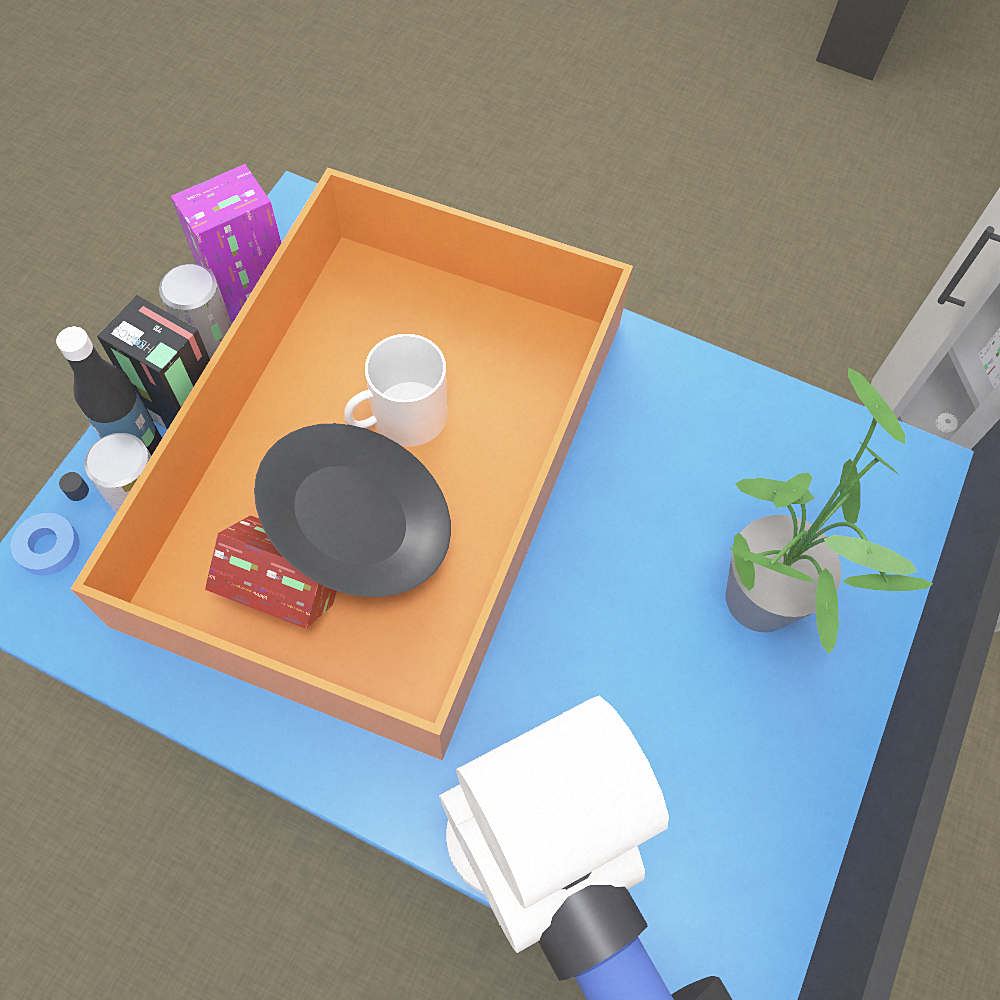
The plate at (352, 510) sits 113.0 centimeters from the camera.
The spot at pixel (50, 572) sits 115.2 centimeters from the camera.
The cap at (73, 486) sits 117.7 centimeters from the camera.
The bottle at (105, 391) sits 107.7 centimeters from the camera.
The spot at pixel (176, 431) sits 110.6 centimeters from the camera.
The spot at pixel (369, 632) sits 113.5 centimeters from the camera.
